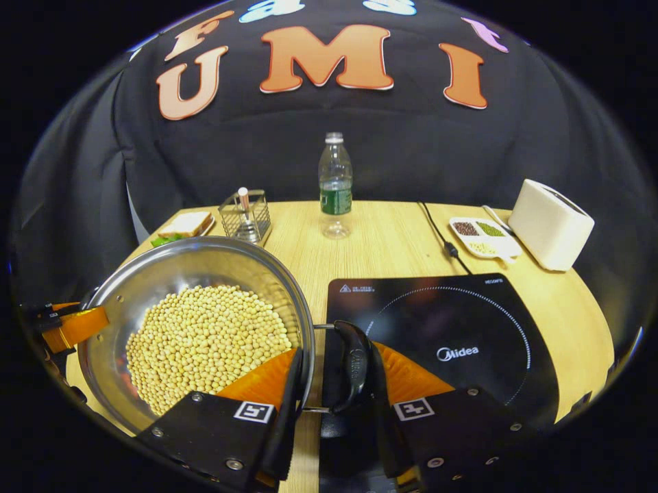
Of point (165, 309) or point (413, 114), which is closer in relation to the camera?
point (165, 309)

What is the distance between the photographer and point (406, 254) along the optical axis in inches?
16.75

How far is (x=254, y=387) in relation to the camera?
8.2 cm

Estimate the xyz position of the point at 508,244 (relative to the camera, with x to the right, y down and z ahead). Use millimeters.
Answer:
(436, -10, 404)

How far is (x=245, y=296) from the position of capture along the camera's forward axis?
0.751 feet

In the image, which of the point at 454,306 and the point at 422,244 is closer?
the point at 454,306

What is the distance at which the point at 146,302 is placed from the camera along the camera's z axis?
0.198 m

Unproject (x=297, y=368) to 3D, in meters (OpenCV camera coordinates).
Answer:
(-0.018, 0.080, 0.109)

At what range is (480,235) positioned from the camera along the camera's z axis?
441mm

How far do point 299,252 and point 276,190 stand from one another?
14.79 inches

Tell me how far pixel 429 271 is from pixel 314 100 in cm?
59.5

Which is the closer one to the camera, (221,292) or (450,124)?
(221,292)

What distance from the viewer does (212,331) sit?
189mm

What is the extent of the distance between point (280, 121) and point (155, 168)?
513 mm

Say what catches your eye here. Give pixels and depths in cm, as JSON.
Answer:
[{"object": "wooden table", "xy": [383, 239], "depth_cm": 47.0}]

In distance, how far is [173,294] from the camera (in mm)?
223

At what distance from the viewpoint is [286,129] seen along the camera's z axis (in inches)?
22.52

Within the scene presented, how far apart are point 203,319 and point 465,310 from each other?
319 millimetres
